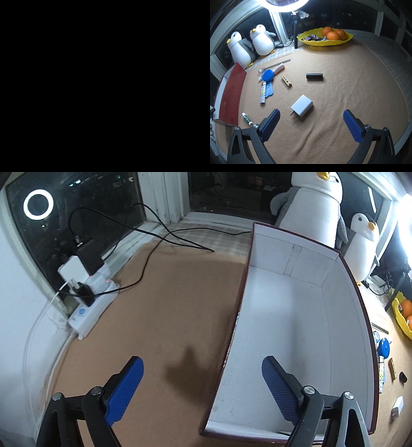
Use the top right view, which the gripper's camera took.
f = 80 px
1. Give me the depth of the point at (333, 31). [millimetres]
344 mm.
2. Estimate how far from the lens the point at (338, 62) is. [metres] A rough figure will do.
0.28 m.
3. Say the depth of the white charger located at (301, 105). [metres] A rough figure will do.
0.19 m.
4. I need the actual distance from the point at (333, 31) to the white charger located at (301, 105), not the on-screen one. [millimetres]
423 mm.
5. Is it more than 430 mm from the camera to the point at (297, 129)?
No.
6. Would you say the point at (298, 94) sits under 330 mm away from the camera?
Yes.
